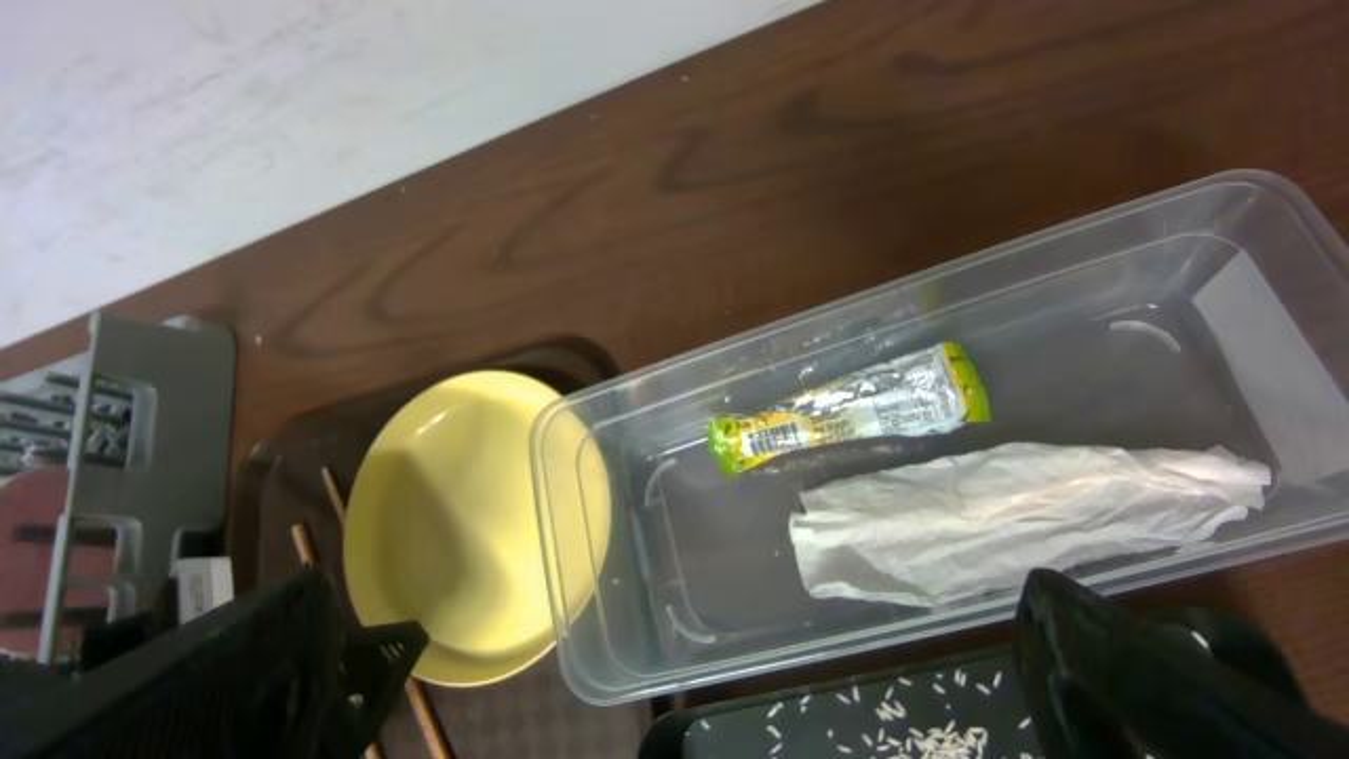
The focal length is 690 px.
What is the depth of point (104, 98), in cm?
42.7
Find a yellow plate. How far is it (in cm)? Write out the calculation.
Pixel: (443, 519)
Edge pixels: (447, 684), (452, 378)
Apparent span = sqrt((452 - 447)**2 + (684 - 378)**2) = 306 px
Real span ~ 18.5 cm
Depth = focal length * real span / apparent span = 690 * 18.5 / 306 = 41.7 cm
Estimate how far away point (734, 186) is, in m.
0.44
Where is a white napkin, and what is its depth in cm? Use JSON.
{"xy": [930, 534], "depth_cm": 31.9}
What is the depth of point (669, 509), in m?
0.39
